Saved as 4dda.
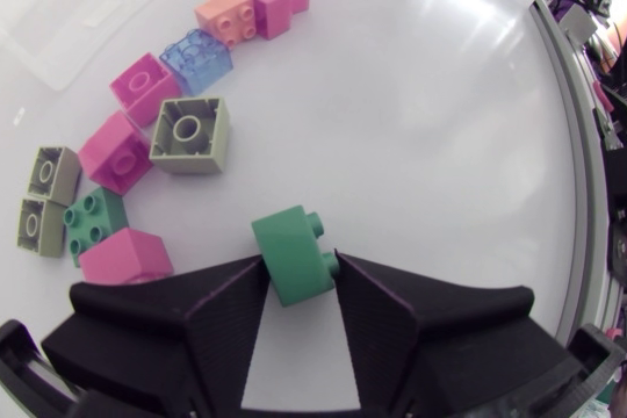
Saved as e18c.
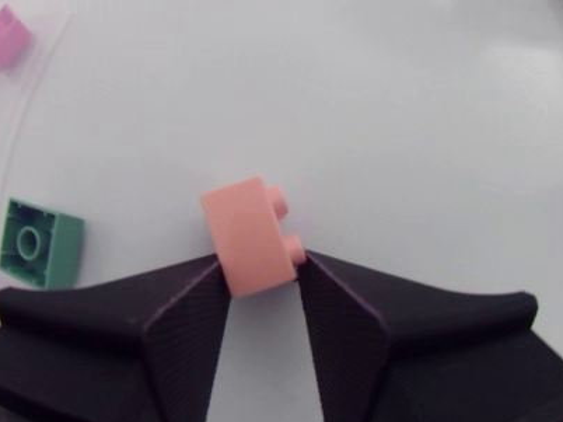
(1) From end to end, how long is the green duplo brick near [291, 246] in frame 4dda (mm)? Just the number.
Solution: 31
